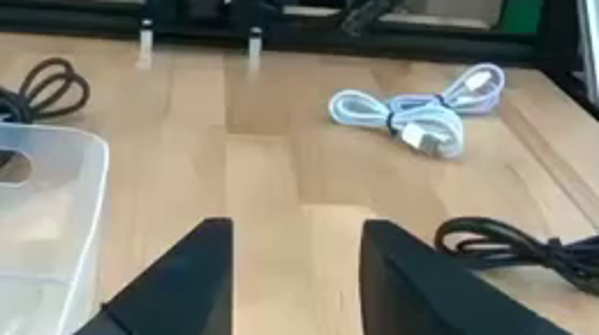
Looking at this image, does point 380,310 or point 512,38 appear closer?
point 380,310

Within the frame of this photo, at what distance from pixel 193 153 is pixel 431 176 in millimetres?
175

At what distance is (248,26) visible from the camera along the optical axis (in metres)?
0.756

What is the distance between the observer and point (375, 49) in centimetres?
79.0

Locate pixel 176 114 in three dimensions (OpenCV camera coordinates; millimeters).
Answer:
(-101, -44, 605)

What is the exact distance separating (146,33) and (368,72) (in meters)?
0.225

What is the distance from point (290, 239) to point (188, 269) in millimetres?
376

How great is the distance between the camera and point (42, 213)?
0.448 m

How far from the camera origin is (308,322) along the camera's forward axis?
392 millimetres

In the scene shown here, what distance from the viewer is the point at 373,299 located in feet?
0.332

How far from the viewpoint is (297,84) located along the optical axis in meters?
0.698

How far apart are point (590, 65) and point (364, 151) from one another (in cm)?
29.9

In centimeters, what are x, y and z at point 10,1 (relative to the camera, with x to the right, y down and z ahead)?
(-31.8, -18.3, 78.6)

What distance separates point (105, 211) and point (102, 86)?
214 mm

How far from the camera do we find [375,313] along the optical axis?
101mm

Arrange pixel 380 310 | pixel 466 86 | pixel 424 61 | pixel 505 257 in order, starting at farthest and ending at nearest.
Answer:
pixel 424 61 → pixel 466 86 → pixel 505 257 → pixel 380 310

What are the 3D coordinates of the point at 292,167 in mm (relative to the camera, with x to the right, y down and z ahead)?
(-6, -1, 545)

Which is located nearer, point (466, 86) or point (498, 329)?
point (498, 329)

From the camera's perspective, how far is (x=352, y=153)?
0.582 m

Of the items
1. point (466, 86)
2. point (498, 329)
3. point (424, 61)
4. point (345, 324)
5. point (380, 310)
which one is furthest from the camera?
point (424, 61)

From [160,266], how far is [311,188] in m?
0.436

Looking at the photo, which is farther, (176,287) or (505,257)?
(505,257)

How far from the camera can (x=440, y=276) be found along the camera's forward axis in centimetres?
8.6
